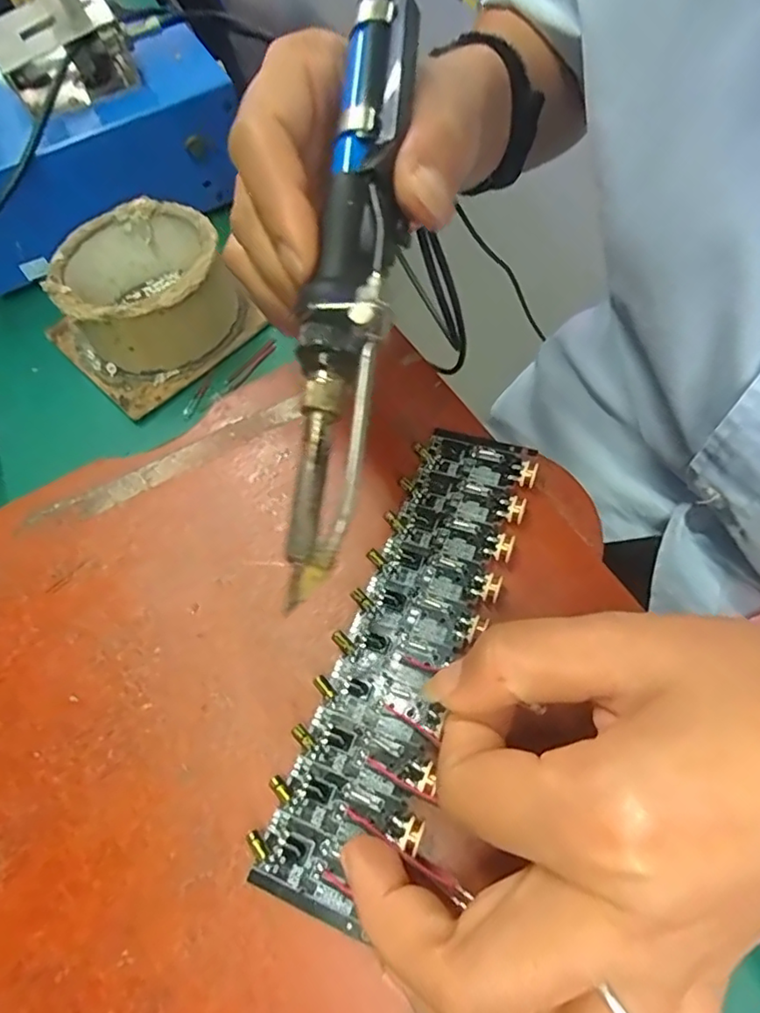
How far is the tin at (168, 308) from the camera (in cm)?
31.3
